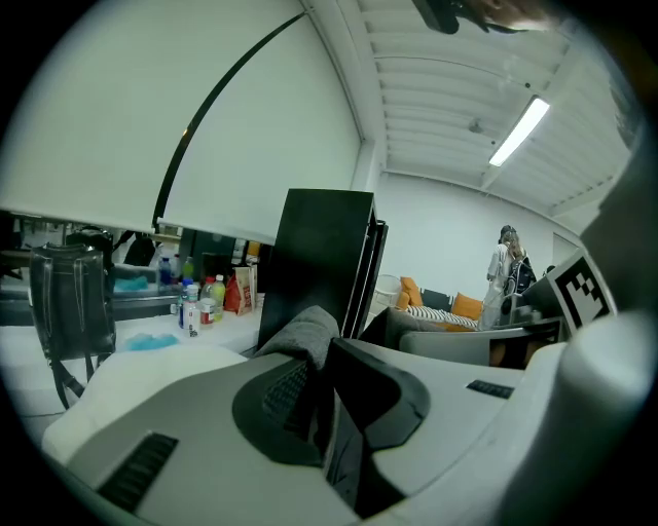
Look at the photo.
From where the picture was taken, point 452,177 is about 216 centimetres away.
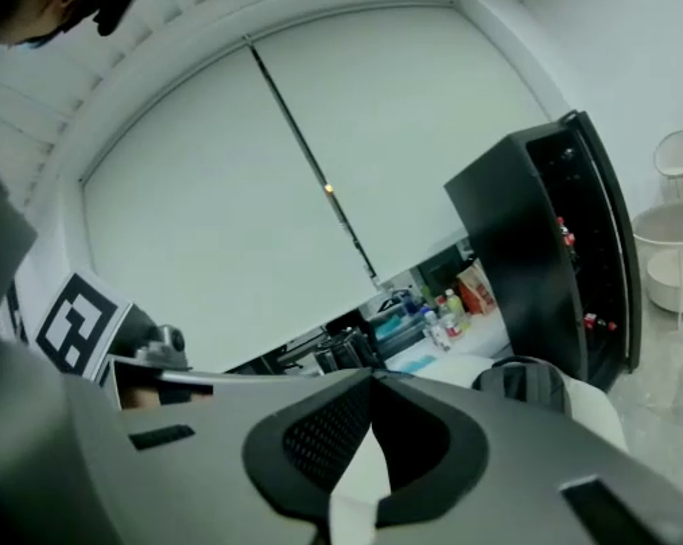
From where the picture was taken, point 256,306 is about 95 centimetres away.
